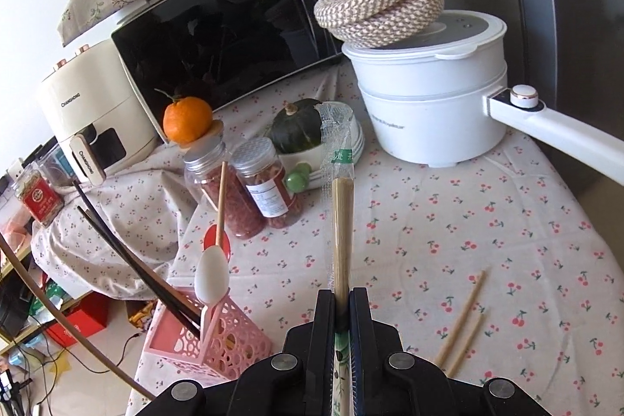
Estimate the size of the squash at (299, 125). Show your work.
Real size: about 7.7 cm
Edge pixels: (271, 128), (321, 124)
Size in pixels = sqrt((321 - 271)^2 + (128 - 124)^2) = 50 px
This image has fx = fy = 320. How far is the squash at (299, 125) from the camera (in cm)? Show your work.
Depth = focal length * real size / size in pixels = 320 * 7.7 / 50 = 49.3 cm
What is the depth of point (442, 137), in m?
0.405
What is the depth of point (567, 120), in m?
0.284
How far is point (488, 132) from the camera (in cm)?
40.3
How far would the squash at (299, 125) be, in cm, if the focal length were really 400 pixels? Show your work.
Depth = focal length * real size / size in pixels = 400 * 7.7 / 50 = 61.6 cm
